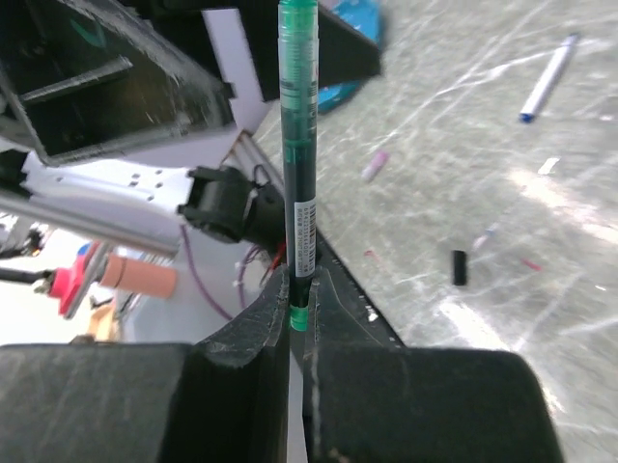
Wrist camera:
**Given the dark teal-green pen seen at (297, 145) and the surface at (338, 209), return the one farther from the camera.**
The surface at (338, 209)

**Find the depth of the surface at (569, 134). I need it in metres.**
0.315 metres

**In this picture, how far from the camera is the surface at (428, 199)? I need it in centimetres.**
39.6 centimetres

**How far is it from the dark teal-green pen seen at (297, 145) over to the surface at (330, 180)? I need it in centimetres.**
42.3 centimetres

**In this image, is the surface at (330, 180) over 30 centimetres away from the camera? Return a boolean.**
True

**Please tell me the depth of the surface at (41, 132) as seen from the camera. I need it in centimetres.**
13.1 centimetres

